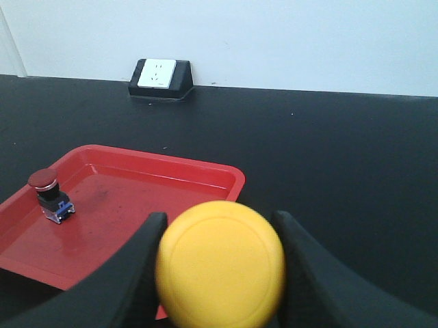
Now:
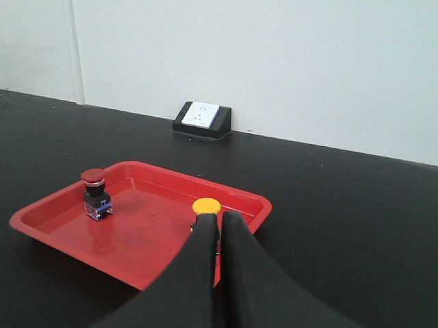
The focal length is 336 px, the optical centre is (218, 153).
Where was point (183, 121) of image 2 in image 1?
[139, 83]
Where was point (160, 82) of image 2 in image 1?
[105, 40]
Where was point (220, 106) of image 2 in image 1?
[177, 61]
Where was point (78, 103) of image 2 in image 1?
[19, 76]
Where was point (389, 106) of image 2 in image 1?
[358, 39]
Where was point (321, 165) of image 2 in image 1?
[293, 113]
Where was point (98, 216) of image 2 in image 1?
[59, 218]
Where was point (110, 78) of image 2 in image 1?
[48, 42]
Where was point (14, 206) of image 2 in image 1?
out of view
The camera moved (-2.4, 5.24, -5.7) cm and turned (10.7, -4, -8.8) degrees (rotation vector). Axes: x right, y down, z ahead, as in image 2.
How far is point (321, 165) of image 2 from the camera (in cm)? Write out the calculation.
Same point in image 1: (293, 113)
Lens distortion: small
With the camera's turn undone = (293, 113) rotated by (-10.7, 4, 8.8) degrees = (318, 190)
Disparity in y = 190 - 165 = 25 px
Pixels from centre = 190 - 153 = 37 px
Depth = (focal length * move down - pixels from centre * move ahead) / disparity = (336 * 5.24 - 37 * (-5.7)) / 25 = (1760.64 - (-210.9)) / 25 = 1971.54 / 25 = 78.9 cm
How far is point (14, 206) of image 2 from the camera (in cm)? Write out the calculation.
Same point in image 1: out of view, so can't triangulate
Estimated depth ≈ 58.3 cm
